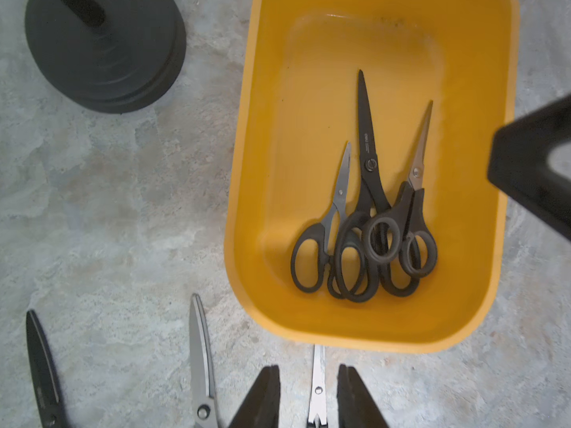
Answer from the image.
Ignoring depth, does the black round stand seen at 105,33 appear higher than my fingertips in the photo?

yep

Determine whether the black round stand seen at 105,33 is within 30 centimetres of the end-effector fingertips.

yep

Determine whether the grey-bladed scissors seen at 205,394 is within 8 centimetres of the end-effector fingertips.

nope

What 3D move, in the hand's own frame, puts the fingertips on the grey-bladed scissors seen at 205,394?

8.1 centimetres left, then 11.1 centimetres down, then 6.0 centimetres forward

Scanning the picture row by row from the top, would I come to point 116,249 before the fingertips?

yep

